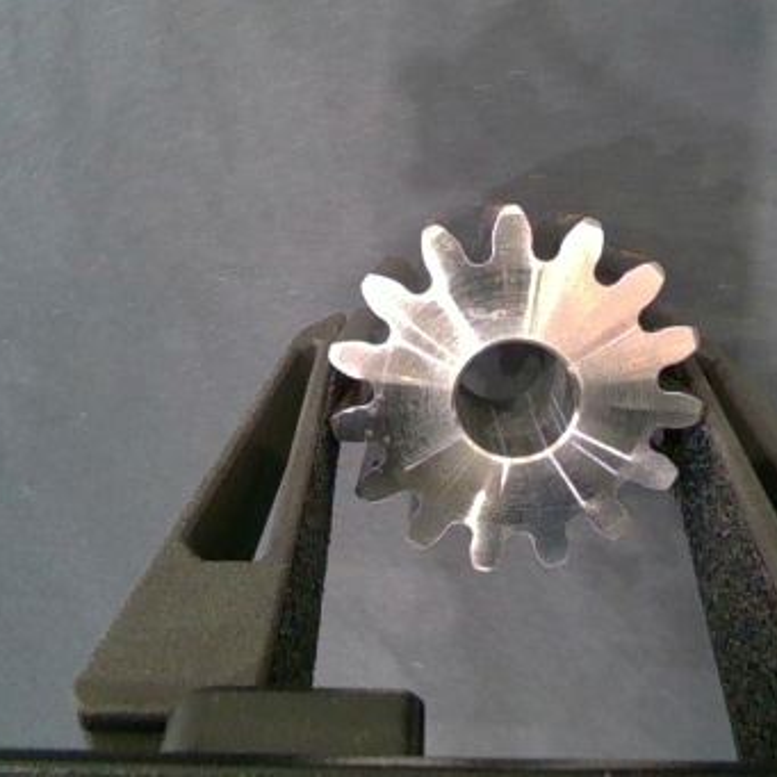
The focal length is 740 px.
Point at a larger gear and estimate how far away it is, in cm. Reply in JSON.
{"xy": [516, 411], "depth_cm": 12.5}
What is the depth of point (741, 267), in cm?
13.5
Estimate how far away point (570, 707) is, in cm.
17.5
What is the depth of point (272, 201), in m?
0.143
